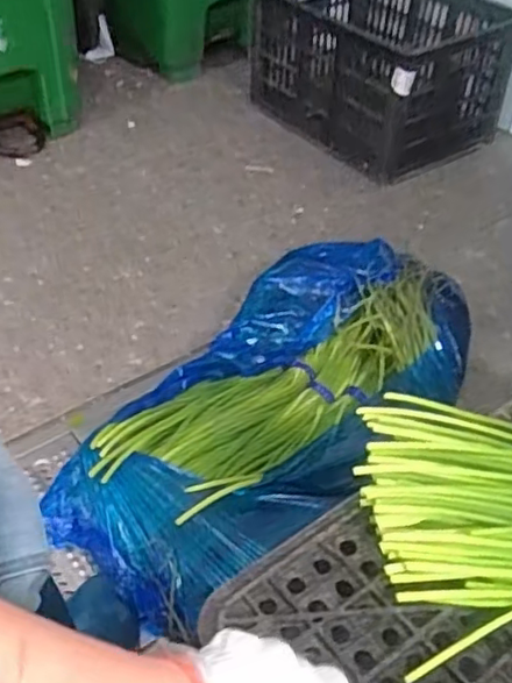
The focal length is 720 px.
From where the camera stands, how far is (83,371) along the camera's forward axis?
1.09 metres

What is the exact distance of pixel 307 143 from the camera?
158.5 centimetres

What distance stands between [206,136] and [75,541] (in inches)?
39.67

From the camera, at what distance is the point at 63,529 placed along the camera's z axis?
33.67 inches

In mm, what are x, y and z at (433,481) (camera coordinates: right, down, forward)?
(146, 116, 602)

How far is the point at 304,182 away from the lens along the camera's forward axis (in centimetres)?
149.0

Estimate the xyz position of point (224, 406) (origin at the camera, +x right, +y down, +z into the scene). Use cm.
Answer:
(-4.3, 8.7, 95.6)

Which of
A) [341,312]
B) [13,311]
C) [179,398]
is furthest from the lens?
[13,311]

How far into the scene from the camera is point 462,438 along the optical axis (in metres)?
0.64

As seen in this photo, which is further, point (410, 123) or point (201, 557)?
point (410, 123)

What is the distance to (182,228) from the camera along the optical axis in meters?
1.36

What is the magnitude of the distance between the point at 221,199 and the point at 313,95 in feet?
1.33

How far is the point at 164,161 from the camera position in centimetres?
152.5

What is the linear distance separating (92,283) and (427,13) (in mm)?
993

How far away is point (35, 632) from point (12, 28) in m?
1.38

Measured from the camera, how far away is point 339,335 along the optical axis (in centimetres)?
106.3

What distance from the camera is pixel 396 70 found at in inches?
52.95

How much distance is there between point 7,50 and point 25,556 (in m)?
1.24

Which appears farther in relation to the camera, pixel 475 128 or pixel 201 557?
pixel 475 128

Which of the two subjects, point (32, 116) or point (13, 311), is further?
point (32, 116)

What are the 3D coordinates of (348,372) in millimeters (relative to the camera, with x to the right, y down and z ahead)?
(131, 46, 1043)

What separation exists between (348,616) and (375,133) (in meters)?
1.17

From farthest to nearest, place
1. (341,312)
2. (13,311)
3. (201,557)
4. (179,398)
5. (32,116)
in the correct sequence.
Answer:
(32,116) → (13,311) → (341,312) → (179,398) → (201,557)
